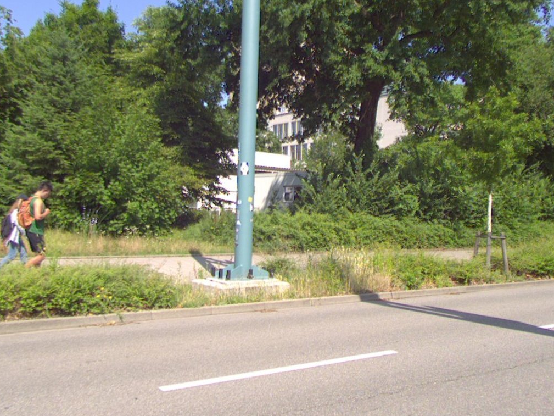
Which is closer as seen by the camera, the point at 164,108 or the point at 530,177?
the point at 164,108

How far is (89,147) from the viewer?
1617 centimetres

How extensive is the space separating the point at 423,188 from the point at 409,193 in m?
1.46

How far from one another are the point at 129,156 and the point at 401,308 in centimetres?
1072

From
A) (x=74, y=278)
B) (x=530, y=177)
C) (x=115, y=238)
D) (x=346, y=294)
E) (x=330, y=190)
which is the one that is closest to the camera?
(x=74, y=278)

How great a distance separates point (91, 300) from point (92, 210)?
10731mm

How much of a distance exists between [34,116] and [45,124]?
0.42m

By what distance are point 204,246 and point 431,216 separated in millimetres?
9788

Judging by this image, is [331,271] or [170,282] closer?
[170,282]

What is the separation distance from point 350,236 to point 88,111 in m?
9.94

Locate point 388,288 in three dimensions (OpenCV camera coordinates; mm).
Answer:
(2219, 1550, 11104)

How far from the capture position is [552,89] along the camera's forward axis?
28229 mm

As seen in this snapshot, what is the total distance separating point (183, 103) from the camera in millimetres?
27295

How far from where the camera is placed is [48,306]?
7.37 meters

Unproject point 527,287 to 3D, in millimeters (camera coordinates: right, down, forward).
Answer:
(5778, 1762, 13024)

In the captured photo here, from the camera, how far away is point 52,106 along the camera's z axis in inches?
710

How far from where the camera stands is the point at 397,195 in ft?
67.2

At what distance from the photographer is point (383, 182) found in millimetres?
20578

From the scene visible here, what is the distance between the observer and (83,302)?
7638 mm

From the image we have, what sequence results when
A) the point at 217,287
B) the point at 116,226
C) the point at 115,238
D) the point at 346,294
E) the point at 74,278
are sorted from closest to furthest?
1. the point at 74,278
2. the point at 217,287
3. the point at 346,294
4. the point at 115,238
5. the point at 116,226

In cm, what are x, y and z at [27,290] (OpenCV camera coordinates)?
(-341, 109, 720)

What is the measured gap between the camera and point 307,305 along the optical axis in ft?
31.2

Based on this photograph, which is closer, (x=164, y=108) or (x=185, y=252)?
(x=185, y=252)
